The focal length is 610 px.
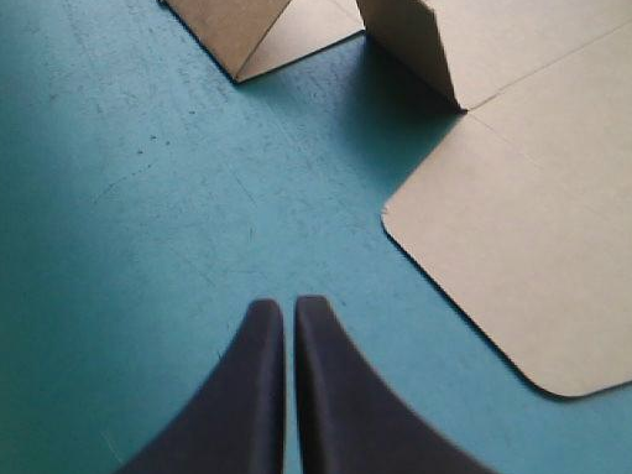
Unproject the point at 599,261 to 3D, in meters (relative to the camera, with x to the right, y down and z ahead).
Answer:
(0.134, 0.011, 0.304)

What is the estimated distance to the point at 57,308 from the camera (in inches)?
10.75

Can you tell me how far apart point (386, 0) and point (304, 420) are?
30.0cm

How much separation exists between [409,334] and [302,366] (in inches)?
7.27

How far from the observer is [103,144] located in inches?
13.03

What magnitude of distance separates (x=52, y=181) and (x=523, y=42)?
30.2cm

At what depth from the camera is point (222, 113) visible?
1.150 ft

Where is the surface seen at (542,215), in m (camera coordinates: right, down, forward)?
(0.114, -0.011, 0.318)

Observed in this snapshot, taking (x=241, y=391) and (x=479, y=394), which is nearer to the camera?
(x=241, y=391)

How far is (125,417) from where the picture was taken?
0.813 feet

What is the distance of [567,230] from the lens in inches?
12.34

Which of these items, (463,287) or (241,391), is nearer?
(241,391)

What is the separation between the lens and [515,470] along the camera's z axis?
0.813ft

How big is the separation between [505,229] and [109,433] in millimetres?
203

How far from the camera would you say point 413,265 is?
0.298 metres

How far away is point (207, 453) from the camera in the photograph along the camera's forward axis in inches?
2.78

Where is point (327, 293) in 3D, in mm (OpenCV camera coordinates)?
(5, 26, 286)

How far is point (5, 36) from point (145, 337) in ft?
0.790

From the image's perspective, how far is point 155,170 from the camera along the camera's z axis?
1.057 ft

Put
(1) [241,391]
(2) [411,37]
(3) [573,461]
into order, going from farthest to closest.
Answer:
(2) [411,37] → (3) [573,461] → (1) [241,391]

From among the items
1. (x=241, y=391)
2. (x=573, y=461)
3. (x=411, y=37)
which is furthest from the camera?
(x=411, y=37)

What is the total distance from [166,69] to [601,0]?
305mm

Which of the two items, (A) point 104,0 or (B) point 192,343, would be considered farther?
(A) point 104,0
